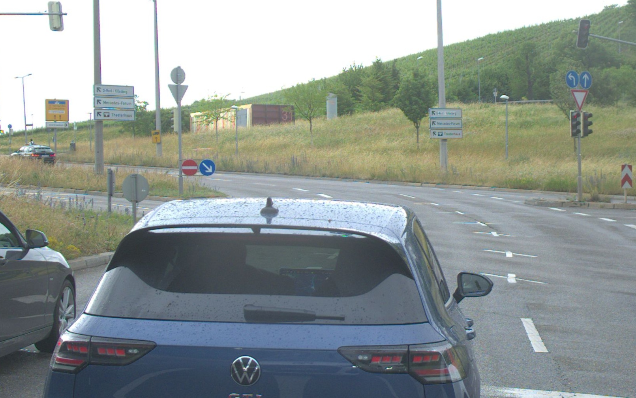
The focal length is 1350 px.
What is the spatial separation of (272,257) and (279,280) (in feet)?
0.39

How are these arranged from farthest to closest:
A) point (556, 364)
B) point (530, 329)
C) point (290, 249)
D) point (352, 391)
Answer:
point (530, 329) → point (556, 364) → point (290, 249) → point (352, 391)

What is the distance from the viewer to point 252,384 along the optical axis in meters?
4.77

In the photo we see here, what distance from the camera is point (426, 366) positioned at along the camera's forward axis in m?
4.82

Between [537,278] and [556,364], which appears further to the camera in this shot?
[537,278]

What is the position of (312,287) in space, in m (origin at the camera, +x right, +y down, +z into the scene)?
(-0.02, 0.32, 4.98)

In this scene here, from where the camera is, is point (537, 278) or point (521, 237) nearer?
point (537, 278)

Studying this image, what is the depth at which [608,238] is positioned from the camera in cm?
2948

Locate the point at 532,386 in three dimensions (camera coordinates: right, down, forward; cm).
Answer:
(169, 147, 1063)

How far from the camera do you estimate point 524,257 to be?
963 inches

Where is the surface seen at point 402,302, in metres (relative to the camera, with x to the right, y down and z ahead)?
(0.31, 0.38, 5.01)

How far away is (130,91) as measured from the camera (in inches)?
2321

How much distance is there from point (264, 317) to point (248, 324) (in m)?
0.12

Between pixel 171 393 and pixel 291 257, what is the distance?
0.70m

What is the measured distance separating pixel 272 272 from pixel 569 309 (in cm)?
1215

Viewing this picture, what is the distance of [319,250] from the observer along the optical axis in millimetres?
5051

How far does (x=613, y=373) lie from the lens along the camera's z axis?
11.4m

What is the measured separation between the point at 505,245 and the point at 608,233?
4341mm

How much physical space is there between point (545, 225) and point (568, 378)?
74.5ft

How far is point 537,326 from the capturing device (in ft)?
48.8

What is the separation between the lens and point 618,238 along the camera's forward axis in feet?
96.7

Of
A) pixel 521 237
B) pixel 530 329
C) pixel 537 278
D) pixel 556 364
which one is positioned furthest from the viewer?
pixel 521 237

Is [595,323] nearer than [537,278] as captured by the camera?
Yes
